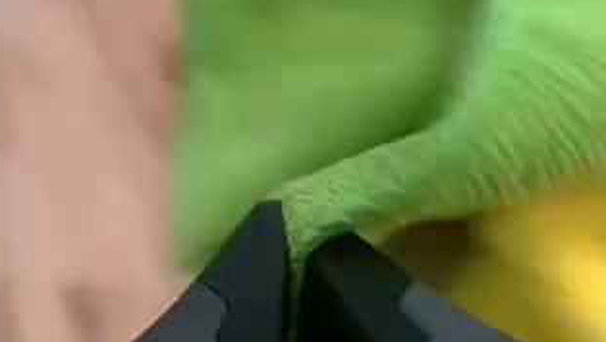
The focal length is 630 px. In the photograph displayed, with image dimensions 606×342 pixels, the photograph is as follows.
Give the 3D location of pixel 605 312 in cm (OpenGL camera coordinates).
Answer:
(6.1, -2.8, -13.7)

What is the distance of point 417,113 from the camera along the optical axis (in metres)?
0.18

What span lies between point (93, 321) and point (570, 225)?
0.664 ft

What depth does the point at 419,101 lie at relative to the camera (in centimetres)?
17.9

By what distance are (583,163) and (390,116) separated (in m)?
0.06

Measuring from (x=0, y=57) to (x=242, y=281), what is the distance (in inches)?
15.91

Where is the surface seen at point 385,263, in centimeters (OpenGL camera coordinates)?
(1.0, -1.2, -8.2)

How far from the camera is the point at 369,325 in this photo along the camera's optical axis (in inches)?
2.64

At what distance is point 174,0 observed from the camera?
0.29 m

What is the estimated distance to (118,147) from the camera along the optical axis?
292 millimetres

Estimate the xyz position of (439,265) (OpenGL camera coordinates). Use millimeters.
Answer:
(33, -23, -160)

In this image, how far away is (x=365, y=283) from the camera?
76 mm

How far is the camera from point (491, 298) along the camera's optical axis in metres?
0.15

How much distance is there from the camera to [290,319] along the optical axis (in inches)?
3.58

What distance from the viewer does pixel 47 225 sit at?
0.31 metres

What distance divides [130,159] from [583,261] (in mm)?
200
